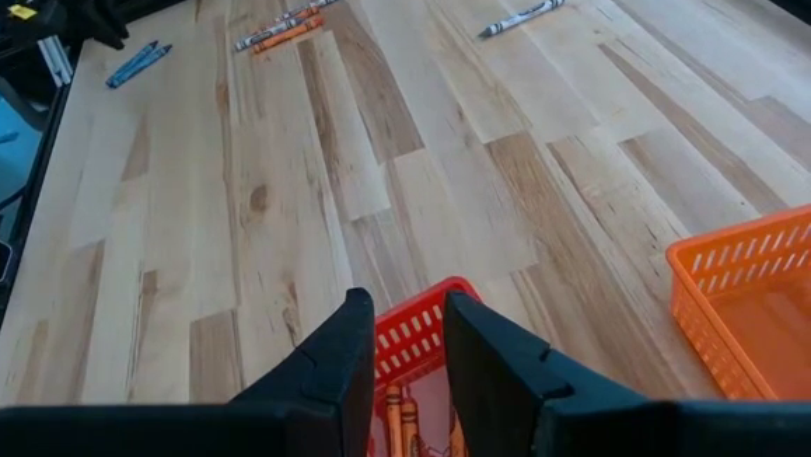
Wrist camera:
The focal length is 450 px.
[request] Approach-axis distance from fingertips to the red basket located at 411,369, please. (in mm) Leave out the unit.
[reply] 135
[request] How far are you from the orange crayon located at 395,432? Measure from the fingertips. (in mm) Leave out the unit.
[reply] 179
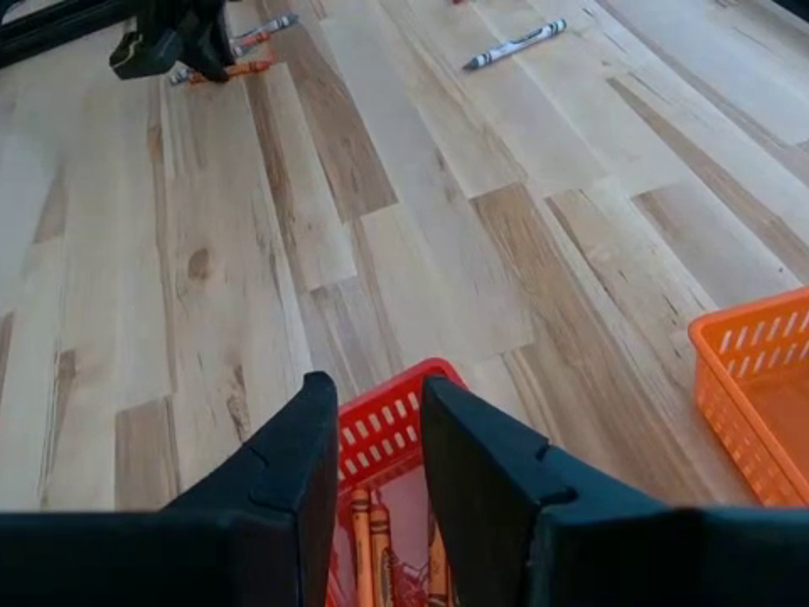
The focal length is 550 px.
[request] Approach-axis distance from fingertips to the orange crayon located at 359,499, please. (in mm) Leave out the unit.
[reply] 126
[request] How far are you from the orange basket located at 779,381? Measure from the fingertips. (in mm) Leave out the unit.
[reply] 256
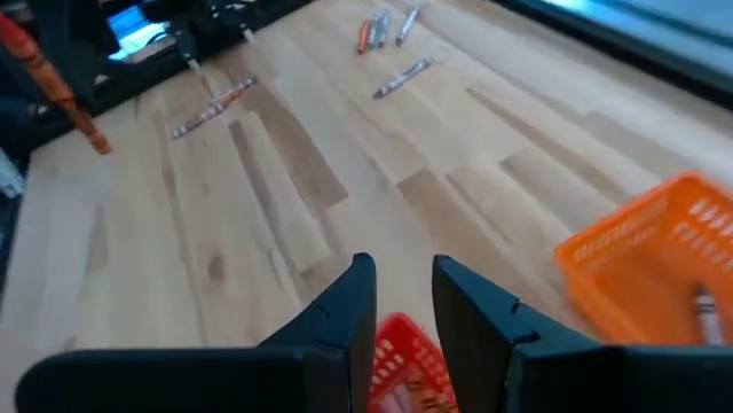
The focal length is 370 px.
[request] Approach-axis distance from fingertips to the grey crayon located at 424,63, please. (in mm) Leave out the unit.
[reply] 415
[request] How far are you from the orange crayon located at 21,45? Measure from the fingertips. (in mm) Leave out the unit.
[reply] 195
